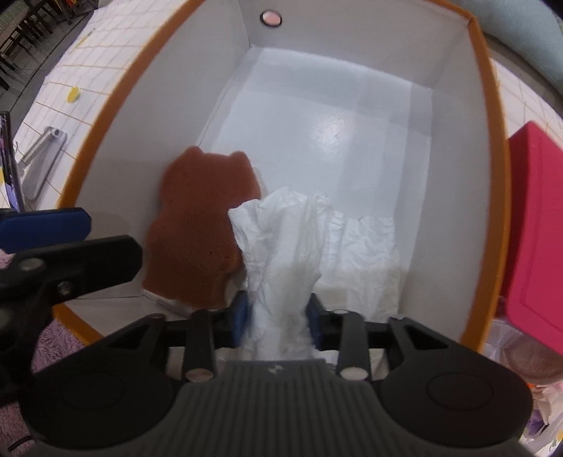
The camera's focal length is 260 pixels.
The spot at pixel (472,234) and the spot at pixel (402,74): which is further from the camera?
The spot at pixel (402,74).
I need to know which of the spot at pixel (114,250) and the spot at pixel (203,219) is farther from the camera.
The spot at pixel (203,219).
Camera-to-spot at pixel (490,120) range in cm?
10.2 cm.
how far behind the spot at pixel (169,112), depth-wise, is the spot at pixel (295,183) in cm?
4.5 cm.
How long would a straight line from the spot at pixel (169,112) to the spot at pixel (490,120) be in cm?
21.5 cm.
What's the as-the-crow-flies distance from the spot at pixel (203,219) to the spot at pixel (402,74) in cm?
24.3 cm.
